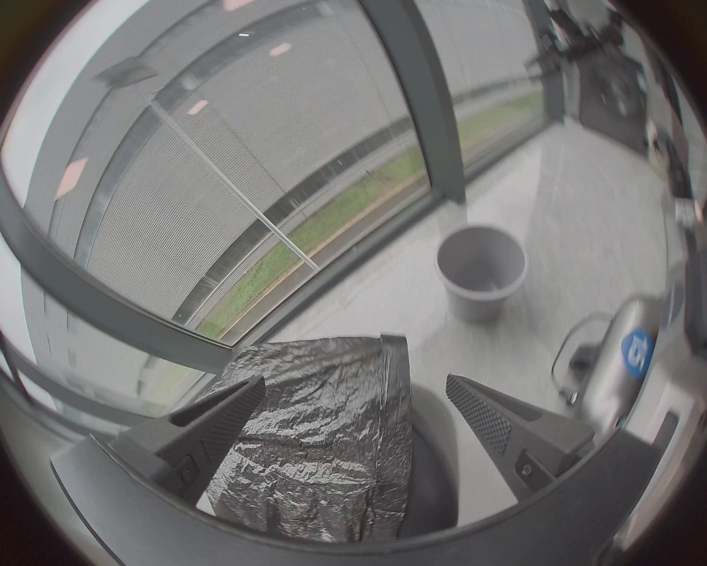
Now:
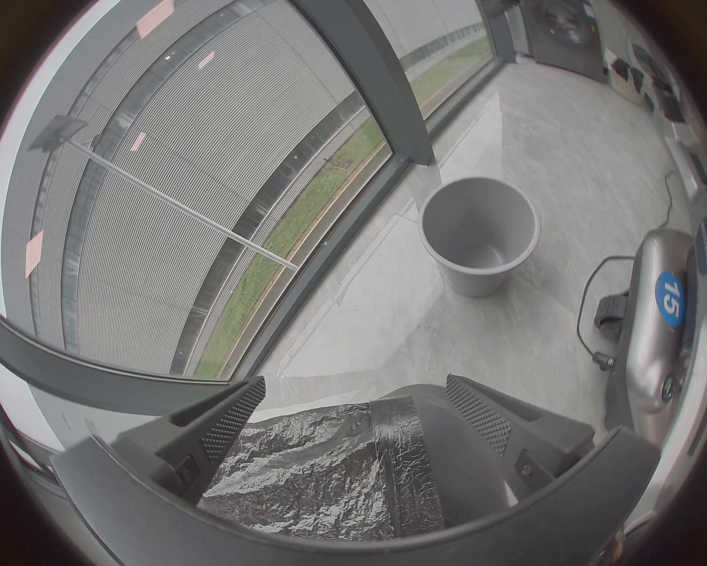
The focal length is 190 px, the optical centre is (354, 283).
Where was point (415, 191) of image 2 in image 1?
[442, 224]
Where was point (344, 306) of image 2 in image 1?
[355, 305]
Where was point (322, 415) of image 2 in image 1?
[348, 340]
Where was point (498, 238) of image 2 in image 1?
[496, 278]
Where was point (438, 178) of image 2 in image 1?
[464, 218]
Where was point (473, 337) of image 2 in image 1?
[457, 356]
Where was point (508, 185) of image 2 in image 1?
[509, 237]
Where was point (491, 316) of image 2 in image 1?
[476, 342]
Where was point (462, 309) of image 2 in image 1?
[453, 331]
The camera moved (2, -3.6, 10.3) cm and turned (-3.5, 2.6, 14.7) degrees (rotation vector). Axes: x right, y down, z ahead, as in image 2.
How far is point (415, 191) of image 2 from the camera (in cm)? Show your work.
Same point in image 1: (442, 224)
Lens distortion: too large to triangulate
Depth ≈ 67.5 cm
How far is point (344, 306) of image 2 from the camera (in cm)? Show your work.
Same point in image 1: (355, 305)
Lens distortion: small
With the camera's turn undone = (355, 305) rotated by (3.5, -2.6, -14.7) degrees = (351, 294)
Shift in y = 294 − 306 = -12 px
Pixels from centre = 294 − 283 = 11 px
Depth = (focal length × move down − pixels from centre × move ahead) / shift = (190 × (-3.6) − 11 × 10.3) / (-12) = (-684 − 113.3) / (-12) = -797.3 / (-12) = 66.4 cm
